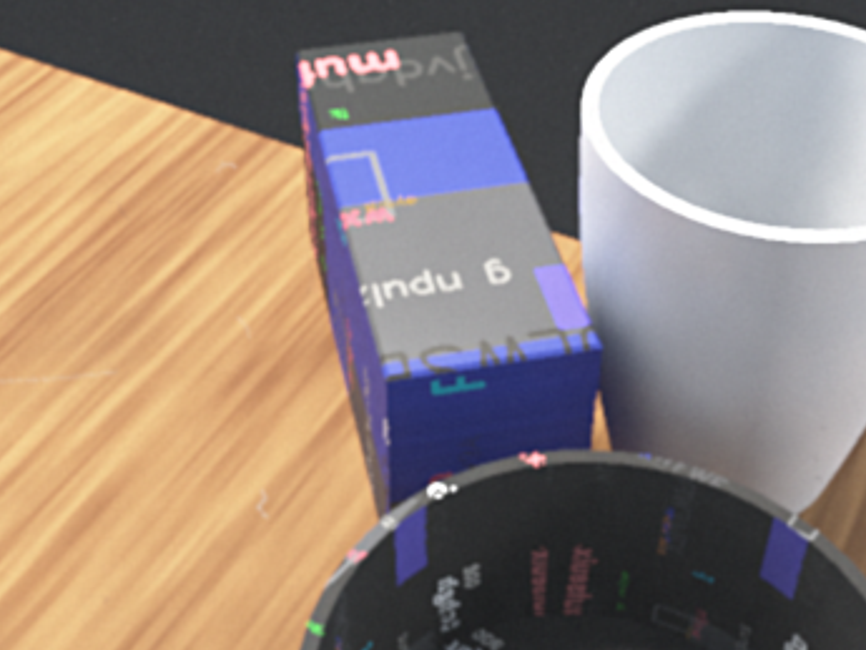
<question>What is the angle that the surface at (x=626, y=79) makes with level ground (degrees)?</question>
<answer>89</answer>
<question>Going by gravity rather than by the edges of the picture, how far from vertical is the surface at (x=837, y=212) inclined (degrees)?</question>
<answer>7</answer>
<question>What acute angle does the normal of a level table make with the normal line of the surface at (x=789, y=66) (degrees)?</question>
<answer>88</answer>
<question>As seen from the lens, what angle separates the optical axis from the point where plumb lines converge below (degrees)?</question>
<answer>47</answer>
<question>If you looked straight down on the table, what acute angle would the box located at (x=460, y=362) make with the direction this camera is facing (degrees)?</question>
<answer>12</answer>
